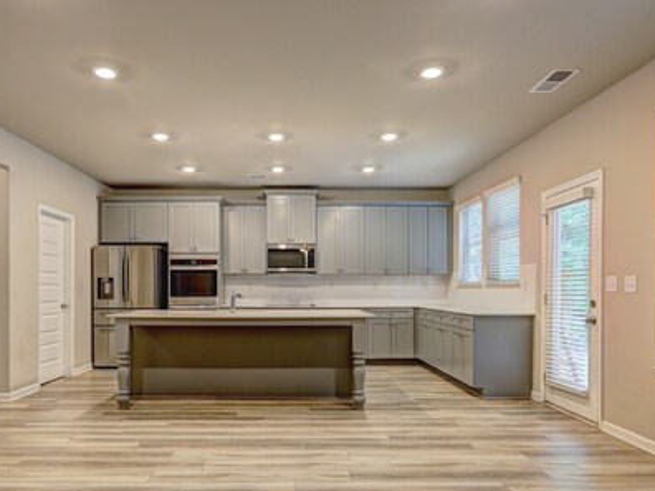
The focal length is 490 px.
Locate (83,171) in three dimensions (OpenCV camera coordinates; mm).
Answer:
(-3432, -1032, 6759)

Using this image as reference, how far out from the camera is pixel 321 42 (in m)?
3.33

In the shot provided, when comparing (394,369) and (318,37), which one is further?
(394,369)

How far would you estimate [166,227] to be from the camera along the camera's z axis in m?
7.45

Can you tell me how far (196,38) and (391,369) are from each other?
17.6 ft

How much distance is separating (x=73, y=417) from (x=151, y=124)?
2.90 metres

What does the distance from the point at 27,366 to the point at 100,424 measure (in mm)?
1730

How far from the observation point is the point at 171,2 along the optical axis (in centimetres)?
284

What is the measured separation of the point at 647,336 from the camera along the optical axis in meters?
3.71

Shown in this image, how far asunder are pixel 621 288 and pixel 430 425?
1.88m

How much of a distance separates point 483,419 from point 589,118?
111 inches

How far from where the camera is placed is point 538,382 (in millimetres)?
5283

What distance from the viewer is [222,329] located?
502 cm

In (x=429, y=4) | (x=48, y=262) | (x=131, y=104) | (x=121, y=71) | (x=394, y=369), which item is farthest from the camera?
(x=394, y=369)

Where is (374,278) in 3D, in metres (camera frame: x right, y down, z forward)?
(0.76, 0.57, 8.22)

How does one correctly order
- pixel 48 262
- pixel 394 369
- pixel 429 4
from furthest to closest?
pixel 394 369 > pixel 48 262 > pixel 429 4

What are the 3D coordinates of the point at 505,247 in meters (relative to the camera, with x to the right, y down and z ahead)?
(2.18, 0.04, 6.26)

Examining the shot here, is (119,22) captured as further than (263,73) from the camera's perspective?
No

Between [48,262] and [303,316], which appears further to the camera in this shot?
[48,262]

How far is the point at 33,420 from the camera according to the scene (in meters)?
4.14

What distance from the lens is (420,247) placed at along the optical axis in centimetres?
801

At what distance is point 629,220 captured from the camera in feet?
13.0

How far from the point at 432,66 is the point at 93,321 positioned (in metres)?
5.72
